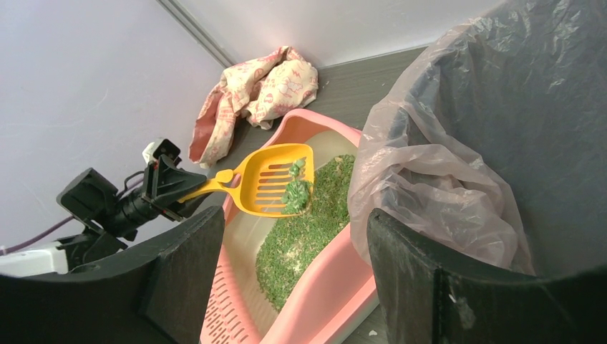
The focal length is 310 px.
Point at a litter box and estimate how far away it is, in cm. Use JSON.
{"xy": [331, 301], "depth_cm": 32.2}
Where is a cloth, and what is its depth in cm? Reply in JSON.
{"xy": [266, 86], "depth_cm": 72.3}
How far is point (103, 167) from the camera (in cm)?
75.3
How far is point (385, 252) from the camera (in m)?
0.118
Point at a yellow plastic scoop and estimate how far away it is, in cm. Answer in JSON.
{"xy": [262, 170], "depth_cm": 44.3}
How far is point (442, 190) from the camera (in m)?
0.167
